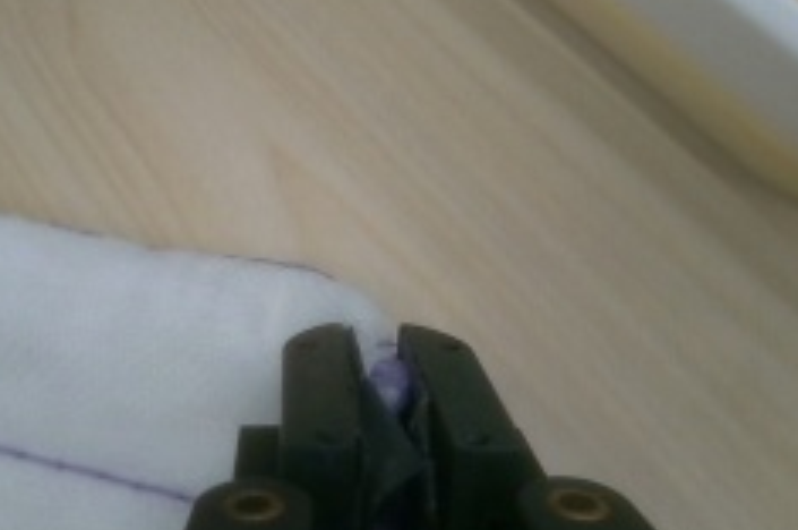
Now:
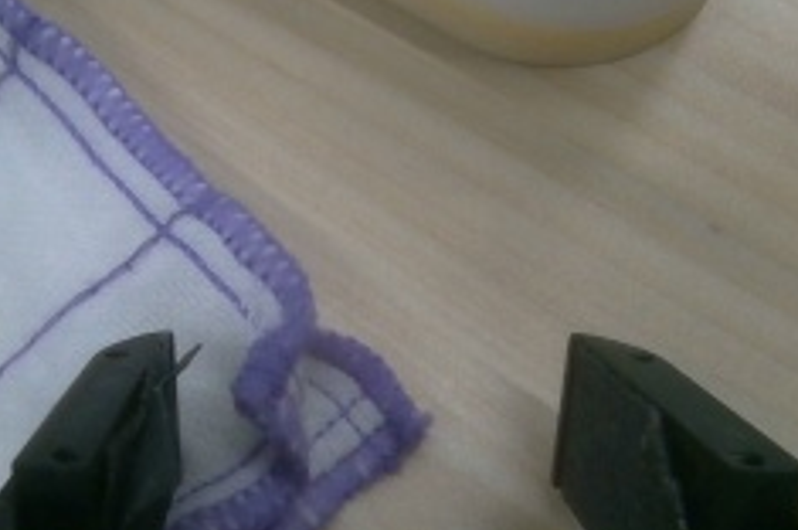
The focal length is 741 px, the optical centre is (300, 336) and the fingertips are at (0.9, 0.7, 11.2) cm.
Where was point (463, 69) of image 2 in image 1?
[740, 196]
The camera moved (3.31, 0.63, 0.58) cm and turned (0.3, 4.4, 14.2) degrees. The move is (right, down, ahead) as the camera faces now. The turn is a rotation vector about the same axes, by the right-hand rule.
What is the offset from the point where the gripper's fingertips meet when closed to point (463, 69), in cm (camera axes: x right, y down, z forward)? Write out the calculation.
Same point in image 1: (740, 196)
Lens distortion: small
Corrected for the turn = (740, 196) rotated by (-0.3, -4.4, -14.2) degrees = (622, 113)
Shift in x = 622 - 463 = 159 px
Pixels from centre = 622 - 300 = 322 px
Depth = (focal length * move right - pixels from centre * move ahead) / shift = (741 * 3.31 - 322 * 0.58) / 159 = (2452.71 - 186.76) / 159 = 2265.95 / 159 = 14.3 cm
Right of the camera = (x - centre x) * depth / focal length = (463 - 300) * 14.3 / 741 = 3.1 cm
Down from the camera = (y - centre y) * depth / focal length = (69 - 336) * 14.3 / 741 = -5.2 cm
Offset = (right, down, depth) - fingertips = (3.1, -5.2, 14.3) - (0.9, 0.7, 11.2) = (2.2, -5.9, 3.1) cm
Would closing now pinch that exact spot? no
